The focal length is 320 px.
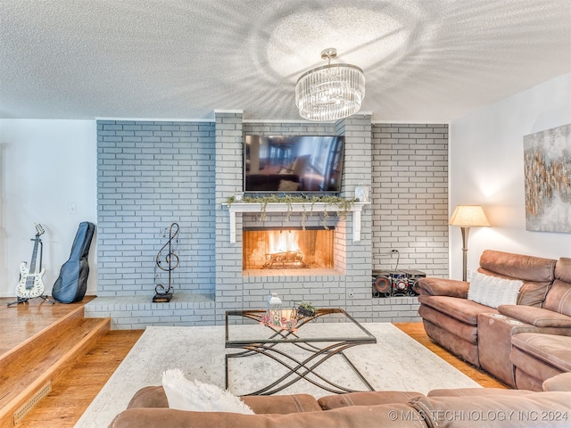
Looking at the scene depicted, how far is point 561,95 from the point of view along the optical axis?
107 inches

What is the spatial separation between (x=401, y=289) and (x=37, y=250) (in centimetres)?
442

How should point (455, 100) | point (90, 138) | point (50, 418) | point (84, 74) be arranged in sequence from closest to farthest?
point (50, 418), point (84, 74), point (455, 100), point (90, 138)

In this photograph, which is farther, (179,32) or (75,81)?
(75,81)

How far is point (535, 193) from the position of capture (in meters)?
2.90

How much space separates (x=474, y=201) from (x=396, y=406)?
3505 millimetres

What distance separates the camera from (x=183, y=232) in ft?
13.1

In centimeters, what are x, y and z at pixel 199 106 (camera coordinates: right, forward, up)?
(-94, 348, 117)

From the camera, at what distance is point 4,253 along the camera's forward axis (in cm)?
385

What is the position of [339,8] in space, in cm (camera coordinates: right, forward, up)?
(30, 178, 115)

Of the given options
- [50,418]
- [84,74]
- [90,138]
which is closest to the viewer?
[50,418]

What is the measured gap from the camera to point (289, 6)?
1.76 m

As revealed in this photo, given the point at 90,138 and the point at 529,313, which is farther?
the point at 90,138

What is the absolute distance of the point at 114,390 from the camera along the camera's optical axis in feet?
7.47

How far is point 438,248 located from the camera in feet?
13.9

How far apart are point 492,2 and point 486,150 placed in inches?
85.1

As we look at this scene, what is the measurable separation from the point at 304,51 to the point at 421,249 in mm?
3051

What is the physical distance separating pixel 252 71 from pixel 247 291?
234 centimetres

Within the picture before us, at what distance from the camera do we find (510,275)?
2869 millimetres

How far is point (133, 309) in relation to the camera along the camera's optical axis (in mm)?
3590

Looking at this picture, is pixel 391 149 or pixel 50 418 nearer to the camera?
pixel 50 418

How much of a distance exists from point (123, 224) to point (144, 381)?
2.10m

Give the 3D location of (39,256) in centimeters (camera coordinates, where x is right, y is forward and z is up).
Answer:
(-299, 388, -52)
